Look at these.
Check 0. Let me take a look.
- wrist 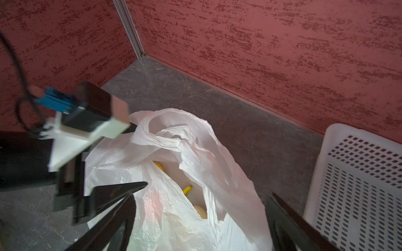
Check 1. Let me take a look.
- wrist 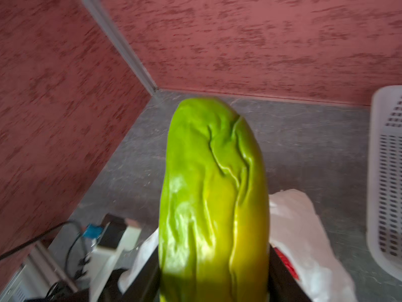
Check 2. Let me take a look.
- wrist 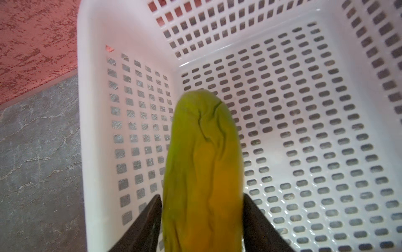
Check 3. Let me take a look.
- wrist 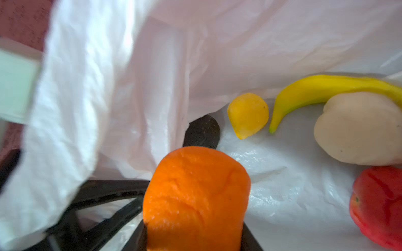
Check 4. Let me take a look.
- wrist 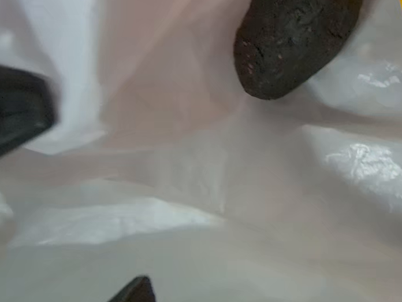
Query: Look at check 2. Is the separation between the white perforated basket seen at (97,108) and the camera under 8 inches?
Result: Yes.
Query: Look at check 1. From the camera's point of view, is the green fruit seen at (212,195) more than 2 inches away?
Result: Yes.
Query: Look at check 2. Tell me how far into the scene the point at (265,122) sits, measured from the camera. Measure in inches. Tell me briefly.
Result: Roughly 6.3 inches from the viewpoint.
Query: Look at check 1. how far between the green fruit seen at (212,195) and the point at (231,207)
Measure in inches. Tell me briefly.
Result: approx 0.4 inches
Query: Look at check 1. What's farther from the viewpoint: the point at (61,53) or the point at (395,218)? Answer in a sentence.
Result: I'd go with the point at (61,53).
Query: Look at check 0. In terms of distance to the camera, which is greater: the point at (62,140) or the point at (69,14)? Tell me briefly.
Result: Looks like the point at (69,14).
